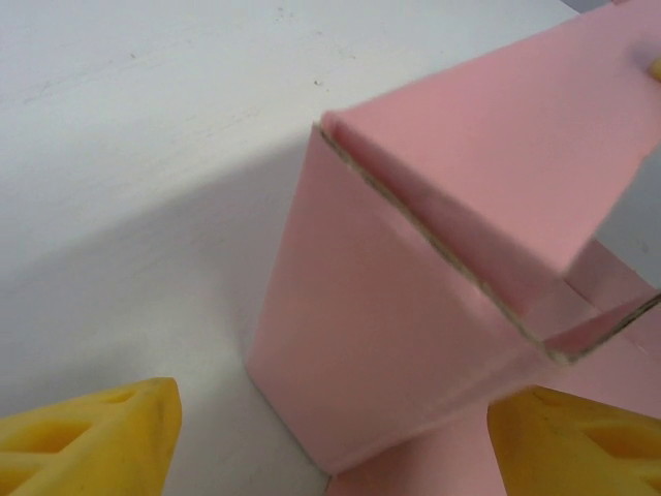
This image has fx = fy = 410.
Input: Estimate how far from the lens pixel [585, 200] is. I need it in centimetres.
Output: Roughly 6.1 cm.
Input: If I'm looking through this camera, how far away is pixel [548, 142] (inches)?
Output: It's 2.7 in away.
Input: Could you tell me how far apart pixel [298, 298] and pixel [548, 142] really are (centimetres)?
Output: Approximately 5.5 cm.
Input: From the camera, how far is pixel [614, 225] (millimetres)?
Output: Close to 231 mm.
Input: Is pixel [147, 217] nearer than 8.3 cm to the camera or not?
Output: no
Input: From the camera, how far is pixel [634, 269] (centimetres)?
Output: Its depth is about 21.5 cm.
